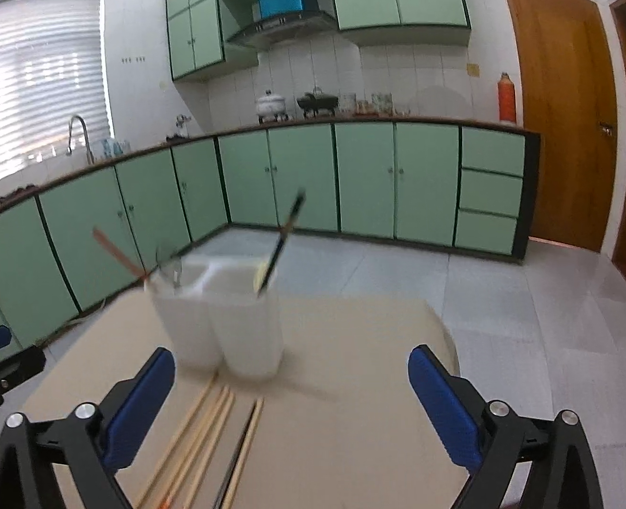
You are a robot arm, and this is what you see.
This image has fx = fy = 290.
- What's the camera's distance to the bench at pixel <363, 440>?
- 0.23 meters
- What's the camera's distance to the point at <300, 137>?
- 1.71 meters
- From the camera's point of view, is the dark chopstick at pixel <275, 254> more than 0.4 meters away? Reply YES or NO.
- NO
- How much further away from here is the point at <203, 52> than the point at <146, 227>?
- 0.24 meters
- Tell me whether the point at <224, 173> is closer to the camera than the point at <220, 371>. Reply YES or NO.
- NO
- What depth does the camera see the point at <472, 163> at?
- 1.33 meters
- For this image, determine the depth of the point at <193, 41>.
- 1.75 meters
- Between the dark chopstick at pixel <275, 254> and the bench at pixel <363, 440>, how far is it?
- 0.20 meters
